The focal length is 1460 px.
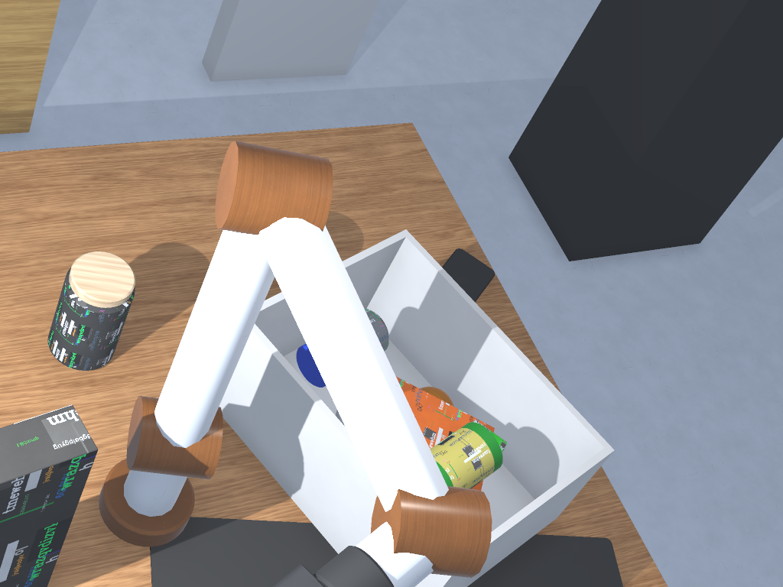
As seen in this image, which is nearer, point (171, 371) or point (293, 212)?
point (293, 212)

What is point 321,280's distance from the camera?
1.329 metres

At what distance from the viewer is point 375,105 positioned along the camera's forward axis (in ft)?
12.054

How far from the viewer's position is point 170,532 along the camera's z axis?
1.691m

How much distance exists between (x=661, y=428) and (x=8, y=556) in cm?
208.4

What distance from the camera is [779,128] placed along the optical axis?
3.444 meters

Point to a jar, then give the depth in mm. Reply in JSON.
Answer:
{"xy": [92, 310], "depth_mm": 1733}

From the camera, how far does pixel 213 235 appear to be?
6.715 feet

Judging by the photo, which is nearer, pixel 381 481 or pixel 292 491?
pixel 381 481

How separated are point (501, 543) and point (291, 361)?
0.396 meters

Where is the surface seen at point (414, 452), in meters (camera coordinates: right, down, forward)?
(0.021, 0.147, 1.340)

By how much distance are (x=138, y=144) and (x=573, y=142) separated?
5.272ft

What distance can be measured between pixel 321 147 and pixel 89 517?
2.497ft

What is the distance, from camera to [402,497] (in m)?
1.328

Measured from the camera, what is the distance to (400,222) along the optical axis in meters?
2.192

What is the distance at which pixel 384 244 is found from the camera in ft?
6.251

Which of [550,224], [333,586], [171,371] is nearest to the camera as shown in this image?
[333,586]

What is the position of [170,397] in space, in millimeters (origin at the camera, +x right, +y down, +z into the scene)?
(-234, 110, 1542)
